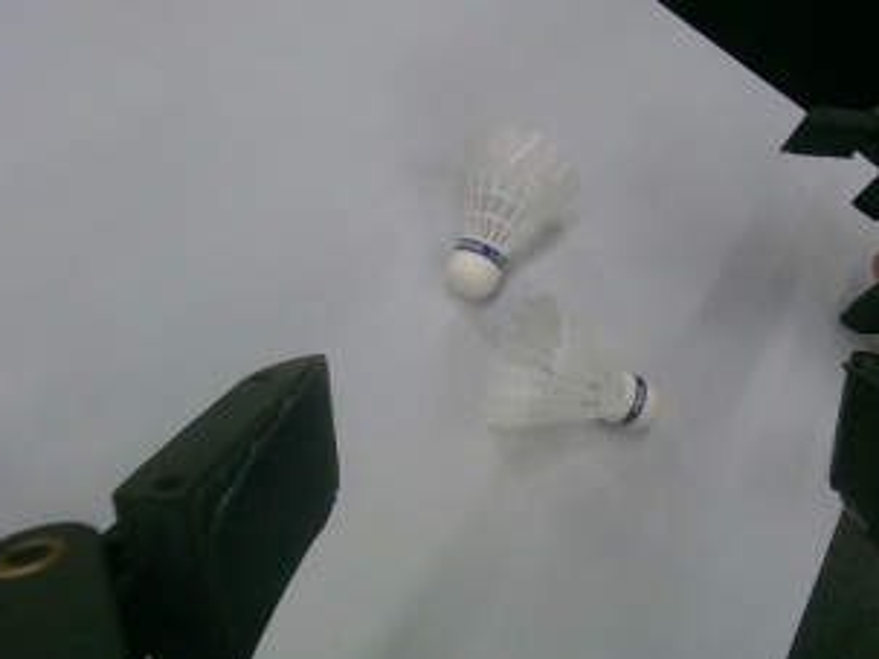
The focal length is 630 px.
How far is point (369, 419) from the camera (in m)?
0.273
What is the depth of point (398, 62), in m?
0.373
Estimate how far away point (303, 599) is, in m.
0.235
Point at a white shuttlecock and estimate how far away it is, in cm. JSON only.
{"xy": [523, 181], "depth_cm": 30.1}
